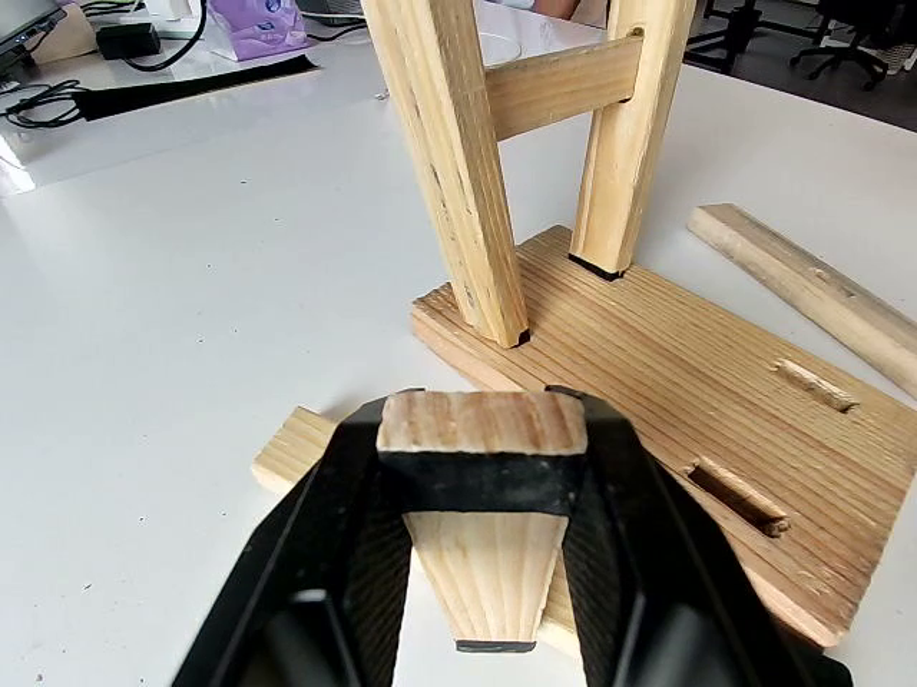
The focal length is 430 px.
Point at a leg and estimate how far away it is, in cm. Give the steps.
Position in the image: (625, 136)
Edges: (592, 122), (661, 139)
Size in the image = √((661 - 592)² + (139 - 122)²) = 71 px
Physical size ≈ 3.6 cm
Depth = focal length × physical size / size in the image = 430 × 3.6 / 71 = 21.8 cm
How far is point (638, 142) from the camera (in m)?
0.222
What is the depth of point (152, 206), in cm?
35.5
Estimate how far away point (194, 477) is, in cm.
20.1
